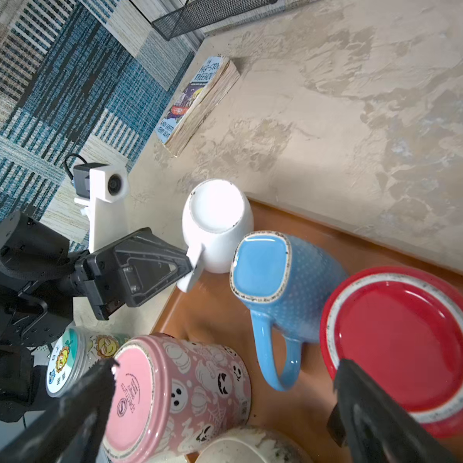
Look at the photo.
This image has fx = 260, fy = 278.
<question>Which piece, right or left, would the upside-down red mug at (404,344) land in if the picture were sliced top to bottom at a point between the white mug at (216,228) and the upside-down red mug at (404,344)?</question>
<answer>right</answer>
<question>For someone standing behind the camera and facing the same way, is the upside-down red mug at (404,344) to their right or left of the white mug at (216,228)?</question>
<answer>right</answer>
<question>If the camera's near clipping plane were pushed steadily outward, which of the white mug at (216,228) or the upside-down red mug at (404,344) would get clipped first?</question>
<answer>the upside-down red mug</answer>
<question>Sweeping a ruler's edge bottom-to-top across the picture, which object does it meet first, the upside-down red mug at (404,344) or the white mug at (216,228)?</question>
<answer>the upside-down red mug</answer>
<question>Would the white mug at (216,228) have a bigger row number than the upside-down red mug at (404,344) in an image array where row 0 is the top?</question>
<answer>no</answer>
